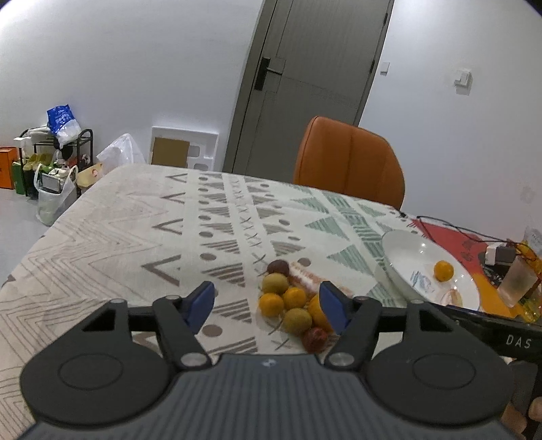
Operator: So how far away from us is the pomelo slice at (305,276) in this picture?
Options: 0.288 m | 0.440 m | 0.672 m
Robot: 0.288 m
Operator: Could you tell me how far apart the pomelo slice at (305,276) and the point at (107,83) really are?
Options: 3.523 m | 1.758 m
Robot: 1.758 m
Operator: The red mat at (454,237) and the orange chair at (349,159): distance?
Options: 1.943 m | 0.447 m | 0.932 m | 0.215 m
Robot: 0.447 m
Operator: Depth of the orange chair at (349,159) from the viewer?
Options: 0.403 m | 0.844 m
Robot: 0.844 m
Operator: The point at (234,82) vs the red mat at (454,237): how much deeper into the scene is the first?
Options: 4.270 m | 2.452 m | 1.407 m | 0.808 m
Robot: 0.808 m
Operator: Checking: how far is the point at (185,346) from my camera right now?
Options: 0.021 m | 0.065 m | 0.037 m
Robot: 0.065 m
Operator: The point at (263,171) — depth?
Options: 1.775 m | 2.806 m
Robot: 1.775 m
